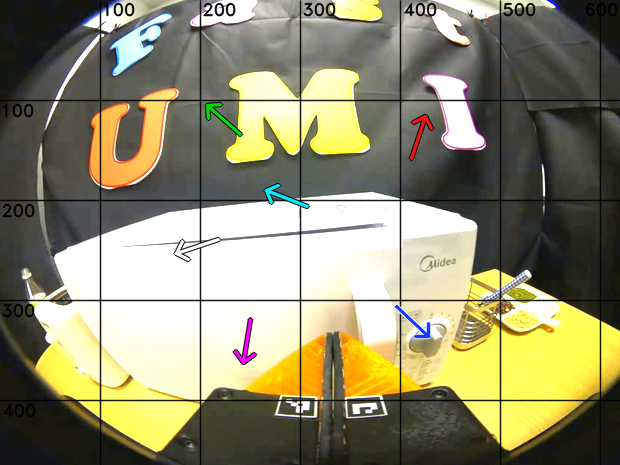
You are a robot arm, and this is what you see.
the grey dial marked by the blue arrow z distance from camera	0.15 m
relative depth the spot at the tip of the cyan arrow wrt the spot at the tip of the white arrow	0.39 m
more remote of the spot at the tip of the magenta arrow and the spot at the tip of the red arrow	The spot at the tip of the red arrow
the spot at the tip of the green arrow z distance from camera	0.46 m
